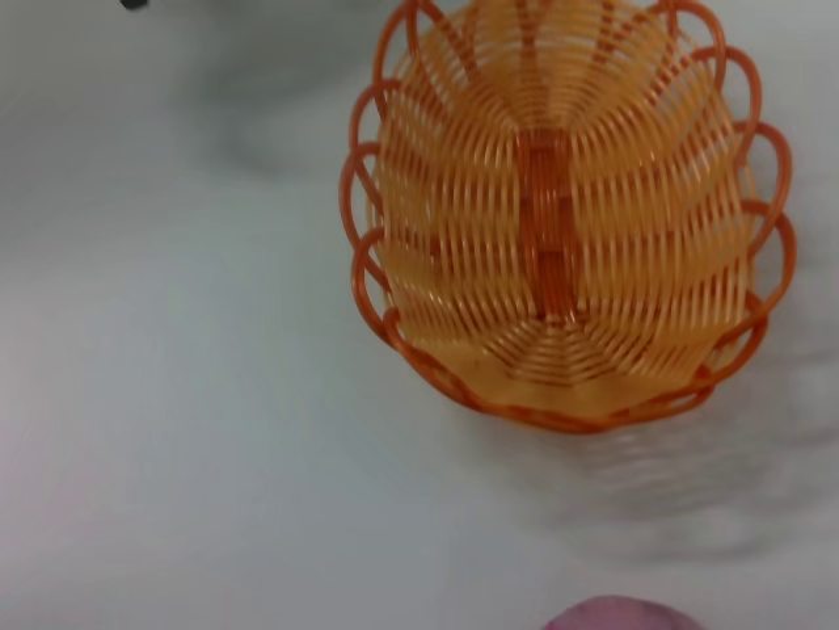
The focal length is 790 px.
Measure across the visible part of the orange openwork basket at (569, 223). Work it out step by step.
Physical span ≈ 12.4 cm
Edges: (342, 216), (784, 216)
Span in the image = 784 - 342 = 442 px
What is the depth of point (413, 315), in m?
0.23
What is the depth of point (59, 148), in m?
0.31
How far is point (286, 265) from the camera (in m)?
0.28
